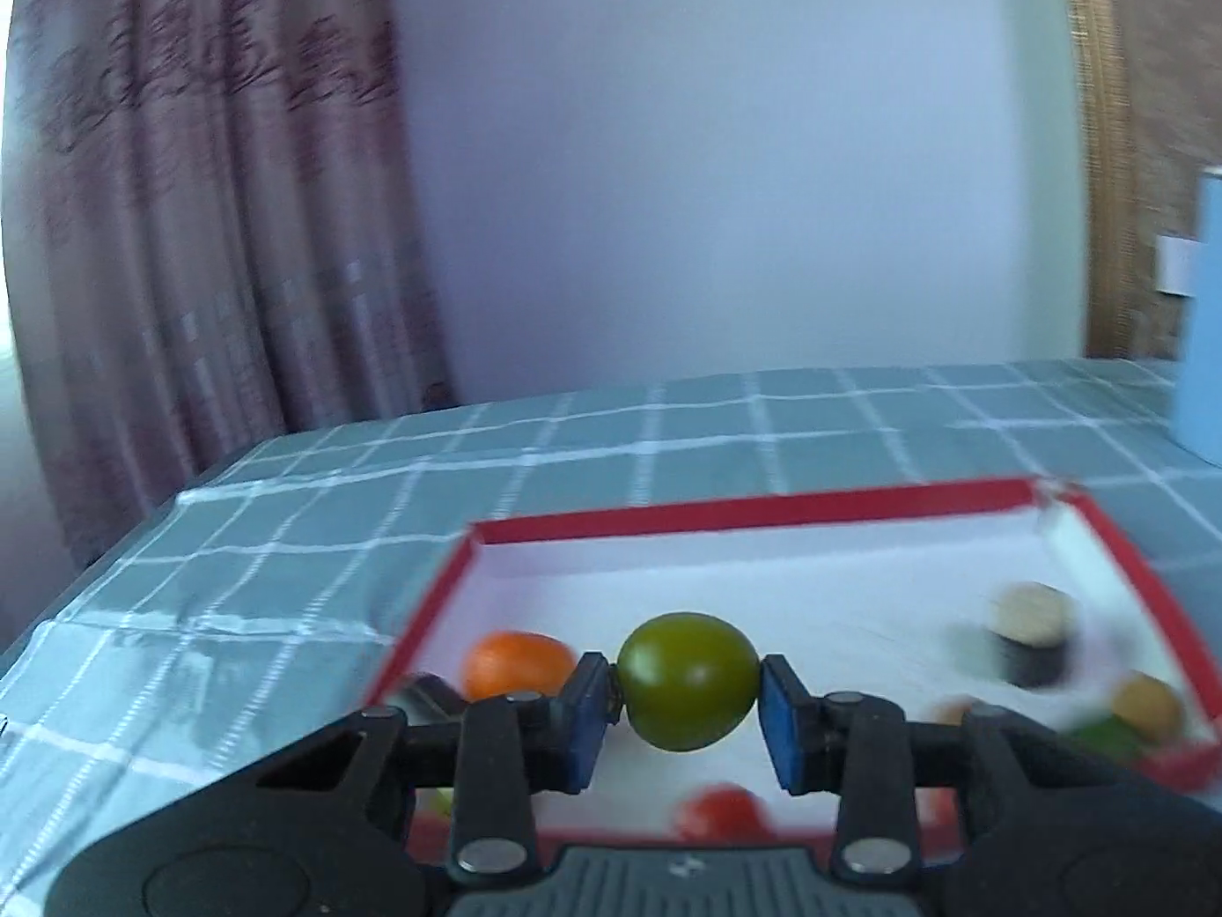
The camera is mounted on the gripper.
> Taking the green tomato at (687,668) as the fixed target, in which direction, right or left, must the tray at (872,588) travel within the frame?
left
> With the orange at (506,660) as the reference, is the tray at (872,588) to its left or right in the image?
right
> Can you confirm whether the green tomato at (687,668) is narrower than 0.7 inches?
no
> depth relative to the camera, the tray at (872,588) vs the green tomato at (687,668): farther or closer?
farther
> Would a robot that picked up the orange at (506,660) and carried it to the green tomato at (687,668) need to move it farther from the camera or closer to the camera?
closer
